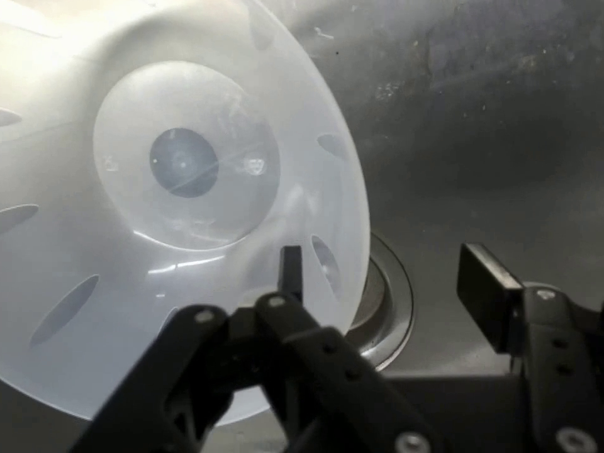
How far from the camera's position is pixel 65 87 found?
22.3 centimetres

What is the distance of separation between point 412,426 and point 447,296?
190 mm

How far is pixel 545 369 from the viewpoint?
0.278ft

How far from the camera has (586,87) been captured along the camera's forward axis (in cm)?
20.0

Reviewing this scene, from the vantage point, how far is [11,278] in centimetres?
22.6

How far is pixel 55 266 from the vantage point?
240 mm

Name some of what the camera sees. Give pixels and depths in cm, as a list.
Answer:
- drain (391, 321): 27.0 cm
- bowl (188, 216): 25.7 cm

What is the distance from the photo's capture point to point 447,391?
0.090 m

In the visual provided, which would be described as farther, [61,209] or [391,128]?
[61,209]

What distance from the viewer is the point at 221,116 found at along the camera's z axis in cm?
23.2

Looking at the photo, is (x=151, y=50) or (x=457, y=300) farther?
(x=457, y=300)

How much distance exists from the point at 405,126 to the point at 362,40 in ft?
0.147

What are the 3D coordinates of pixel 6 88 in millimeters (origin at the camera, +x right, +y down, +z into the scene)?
(-135, -63, 208)

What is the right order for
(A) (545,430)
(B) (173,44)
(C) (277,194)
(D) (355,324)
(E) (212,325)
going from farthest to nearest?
(D) (355,324), (C) (277,194), (B) (173,44), (E) (212,325), (A) (545,430)

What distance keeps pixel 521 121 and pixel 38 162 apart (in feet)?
0.779

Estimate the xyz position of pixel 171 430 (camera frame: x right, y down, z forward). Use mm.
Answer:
(-23, 35, 79)

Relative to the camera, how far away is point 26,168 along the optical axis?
0.231 metres

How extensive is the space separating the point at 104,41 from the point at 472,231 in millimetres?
202
